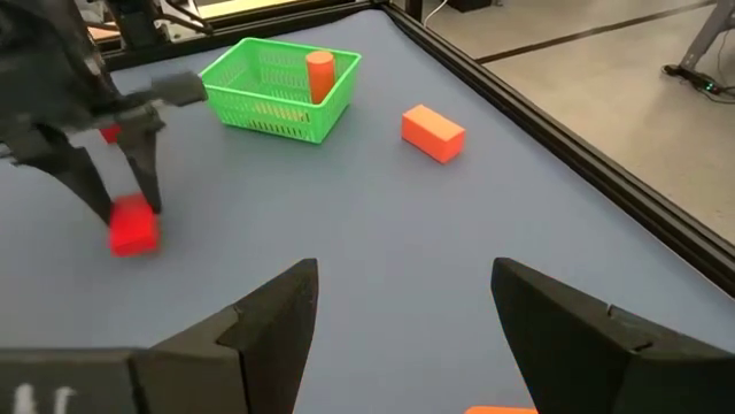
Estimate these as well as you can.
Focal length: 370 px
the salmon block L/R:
right
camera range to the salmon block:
358 mm
